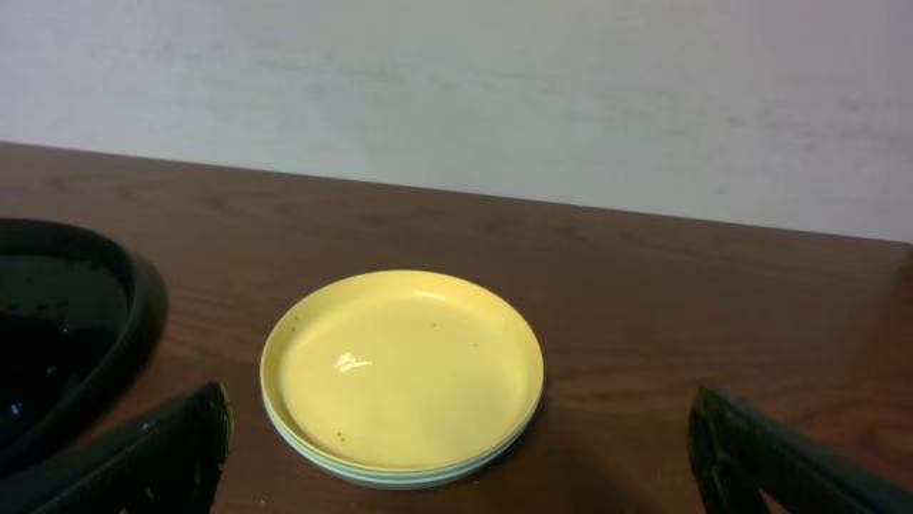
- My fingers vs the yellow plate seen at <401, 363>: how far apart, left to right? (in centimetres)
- 3.7 centimetres left.
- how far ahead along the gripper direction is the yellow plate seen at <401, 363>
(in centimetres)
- Roughly 19.6 centimetres.
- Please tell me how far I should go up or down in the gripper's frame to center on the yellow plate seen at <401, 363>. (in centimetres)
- 13.6 centimetres down.
